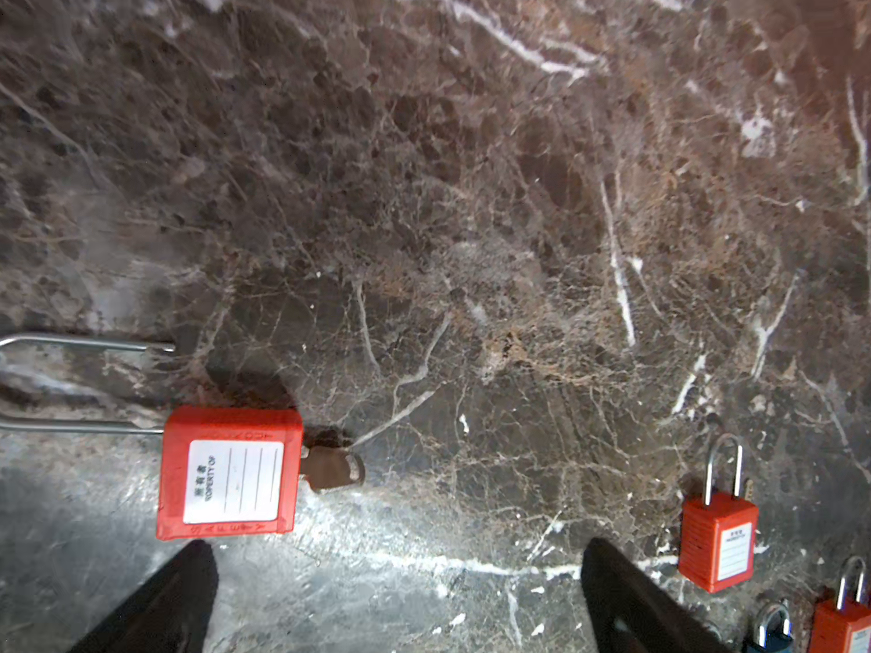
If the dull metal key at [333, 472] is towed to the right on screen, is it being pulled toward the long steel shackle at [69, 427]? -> No
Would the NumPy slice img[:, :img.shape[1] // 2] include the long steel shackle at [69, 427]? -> Yes
